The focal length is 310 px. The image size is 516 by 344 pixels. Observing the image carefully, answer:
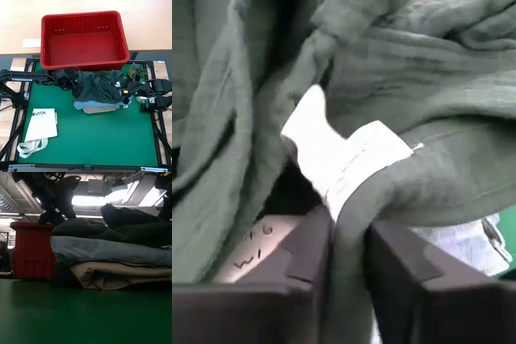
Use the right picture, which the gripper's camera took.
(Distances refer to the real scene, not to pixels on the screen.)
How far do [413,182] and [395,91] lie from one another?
1.55 inches

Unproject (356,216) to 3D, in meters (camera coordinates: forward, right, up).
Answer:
(0.090, 0.003, -0.013)

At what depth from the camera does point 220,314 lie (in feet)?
0.11

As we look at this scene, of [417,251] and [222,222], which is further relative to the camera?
[222,222]

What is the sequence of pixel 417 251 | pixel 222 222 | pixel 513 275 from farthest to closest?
pixel 513 275 > pixel 222 222 > pixel 417 251

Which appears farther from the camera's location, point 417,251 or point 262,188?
point 262,188

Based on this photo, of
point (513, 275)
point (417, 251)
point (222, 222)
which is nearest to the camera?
point (417, 251)

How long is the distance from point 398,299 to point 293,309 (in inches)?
1.48

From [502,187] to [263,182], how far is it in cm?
8.2

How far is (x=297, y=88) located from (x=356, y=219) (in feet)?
0.16

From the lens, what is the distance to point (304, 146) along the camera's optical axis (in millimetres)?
103

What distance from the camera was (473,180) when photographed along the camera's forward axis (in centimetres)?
10.9

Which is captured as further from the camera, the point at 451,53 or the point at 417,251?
the point at 451,53

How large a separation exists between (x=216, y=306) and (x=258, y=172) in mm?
80

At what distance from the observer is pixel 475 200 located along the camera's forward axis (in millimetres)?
109

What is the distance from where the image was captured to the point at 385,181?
3.67 inches

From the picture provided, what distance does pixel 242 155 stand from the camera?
10.0cm

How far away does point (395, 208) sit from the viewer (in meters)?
0.10

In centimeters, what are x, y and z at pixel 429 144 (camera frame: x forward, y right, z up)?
(10.6, 2.8, 0.9)

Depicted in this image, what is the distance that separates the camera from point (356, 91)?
0.11m

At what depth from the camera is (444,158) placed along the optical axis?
105 mm

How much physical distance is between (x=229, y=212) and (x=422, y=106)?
7.6 centimetres

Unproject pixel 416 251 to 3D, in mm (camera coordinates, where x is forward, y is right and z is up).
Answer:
(72, 16, -18)
